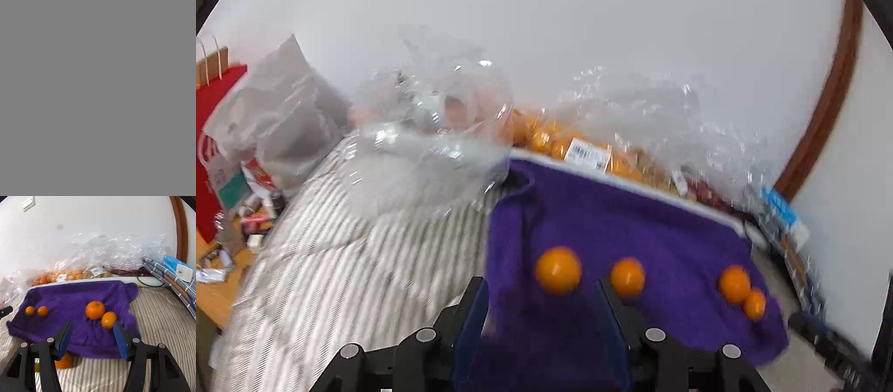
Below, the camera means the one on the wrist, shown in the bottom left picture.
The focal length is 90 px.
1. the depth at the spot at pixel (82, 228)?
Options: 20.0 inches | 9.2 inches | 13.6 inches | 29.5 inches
13.6 inches
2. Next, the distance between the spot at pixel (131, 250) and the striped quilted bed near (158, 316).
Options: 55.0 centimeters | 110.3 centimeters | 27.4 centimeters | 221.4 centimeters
27.4 centimeters
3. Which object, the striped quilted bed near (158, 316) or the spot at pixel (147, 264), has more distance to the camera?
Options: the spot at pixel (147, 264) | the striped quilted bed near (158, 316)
the spot at pixel (147, 264)
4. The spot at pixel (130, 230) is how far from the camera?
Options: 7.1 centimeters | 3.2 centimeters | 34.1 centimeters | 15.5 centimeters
34.1 centimeters
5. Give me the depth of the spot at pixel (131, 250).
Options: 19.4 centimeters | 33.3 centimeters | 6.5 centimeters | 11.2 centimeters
33.3 centimeters
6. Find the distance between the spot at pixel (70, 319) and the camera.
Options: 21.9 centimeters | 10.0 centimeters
21.9 centimeters
